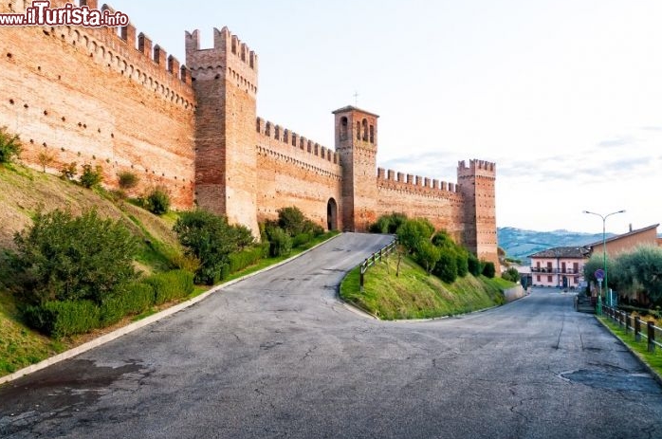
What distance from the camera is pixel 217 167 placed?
28176 mm

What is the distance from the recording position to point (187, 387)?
908cm

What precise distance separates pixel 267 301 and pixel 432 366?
9273 mm

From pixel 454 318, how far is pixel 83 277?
58.7 ft

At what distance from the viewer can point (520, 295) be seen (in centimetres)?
6079

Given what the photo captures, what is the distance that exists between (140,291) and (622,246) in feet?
165

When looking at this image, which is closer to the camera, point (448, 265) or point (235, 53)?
point (235, 53)

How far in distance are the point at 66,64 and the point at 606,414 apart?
20.3 m

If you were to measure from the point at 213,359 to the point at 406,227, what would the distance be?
2534 cm

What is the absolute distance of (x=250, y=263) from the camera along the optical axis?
2667cm

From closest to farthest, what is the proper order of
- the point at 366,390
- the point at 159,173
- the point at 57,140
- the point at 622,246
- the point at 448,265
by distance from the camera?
the point at 366,390 → the point at 57,140 → the point at 159,173 → the point at 448,265 → the point at 622,246

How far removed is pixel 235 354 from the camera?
11651 mm

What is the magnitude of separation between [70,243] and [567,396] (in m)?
10.3

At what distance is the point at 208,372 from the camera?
10103 millimetres

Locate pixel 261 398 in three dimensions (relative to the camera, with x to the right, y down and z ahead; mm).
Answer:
(-1049, 2696, 8321)

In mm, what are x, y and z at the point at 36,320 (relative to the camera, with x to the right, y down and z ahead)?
(-6030, 2077, 11303)

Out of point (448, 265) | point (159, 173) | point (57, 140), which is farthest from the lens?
point (448, 265)

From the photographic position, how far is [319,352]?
11.9 m

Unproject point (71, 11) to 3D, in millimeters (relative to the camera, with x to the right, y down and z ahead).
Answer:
(-9620, -7703, 20488)

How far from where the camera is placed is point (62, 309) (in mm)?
11454

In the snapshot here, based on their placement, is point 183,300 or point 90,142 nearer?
point 183,300

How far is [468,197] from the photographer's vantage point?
63.6 m

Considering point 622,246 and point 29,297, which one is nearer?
point 29,297
